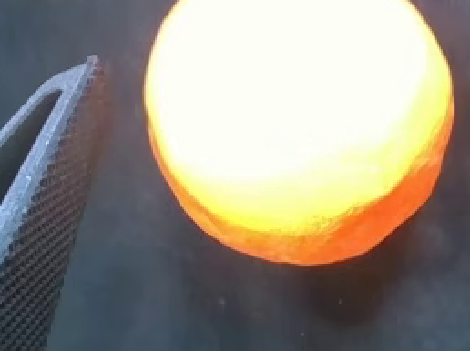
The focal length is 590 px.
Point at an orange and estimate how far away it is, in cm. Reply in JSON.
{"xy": [299, 100], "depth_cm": 11.3}
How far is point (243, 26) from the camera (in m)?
0.120
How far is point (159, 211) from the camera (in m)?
0.177
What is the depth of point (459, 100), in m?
0.176
